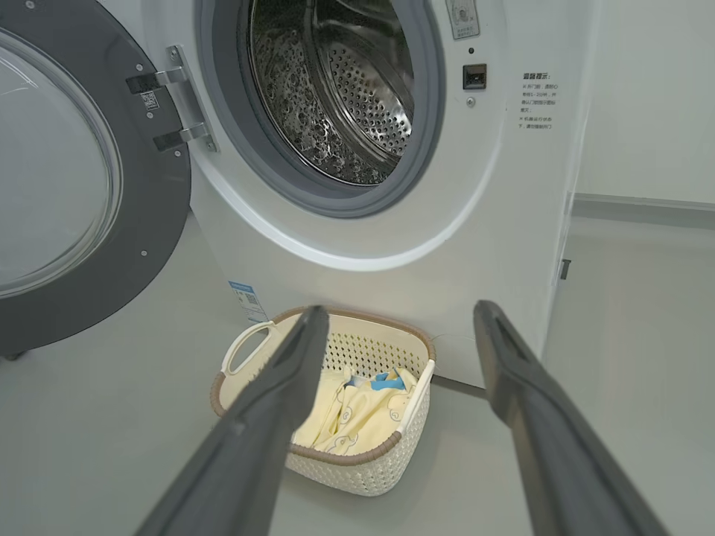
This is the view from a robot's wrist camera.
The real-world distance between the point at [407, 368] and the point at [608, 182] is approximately 71.9 centimeters.
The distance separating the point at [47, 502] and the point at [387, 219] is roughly 65.7 centimeters.
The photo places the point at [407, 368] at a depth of 57.1 centimeters.
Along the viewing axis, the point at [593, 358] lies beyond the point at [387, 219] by 10.1 centimeters.
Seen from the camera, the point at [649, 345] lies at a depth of 57.7 centimeters.
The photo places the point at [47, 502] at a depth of 58.2 centimeters.
